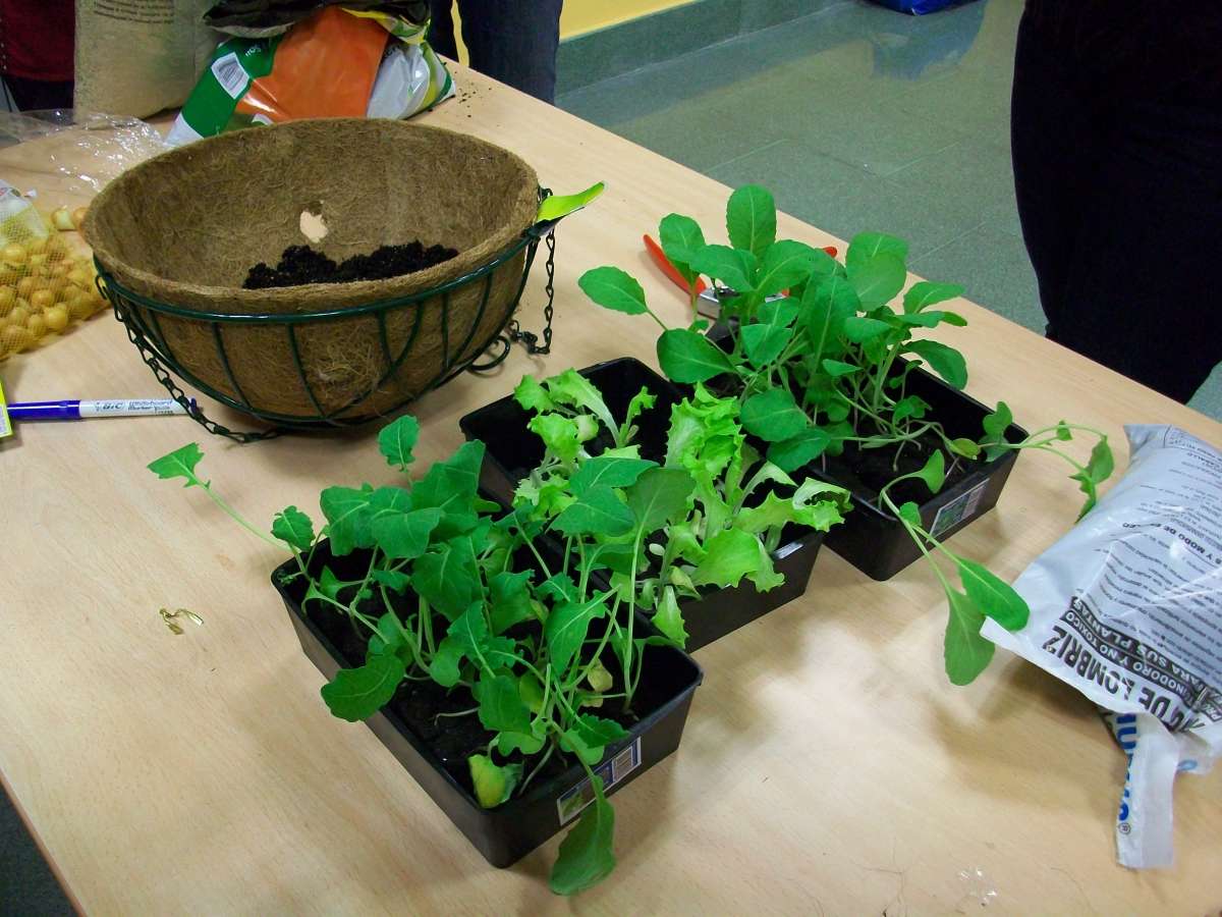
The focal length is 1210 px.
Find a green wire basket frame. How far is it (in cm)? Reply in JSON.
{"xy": [377, 310], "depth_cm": 77.7}
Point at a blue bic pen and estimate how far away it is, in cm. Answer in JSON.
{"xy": [94, 409], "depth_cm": 90.3}
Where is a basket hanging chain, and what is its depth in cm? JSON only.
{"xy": [172, 384], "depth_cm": 89.3}
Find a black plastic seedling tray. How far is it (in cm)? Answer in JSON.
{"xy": [543, 795], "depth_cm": 63.6}
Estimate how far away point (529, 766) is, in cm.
66.4
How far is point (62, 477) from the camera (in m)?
0.862
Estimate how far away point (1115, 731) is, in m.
0.731
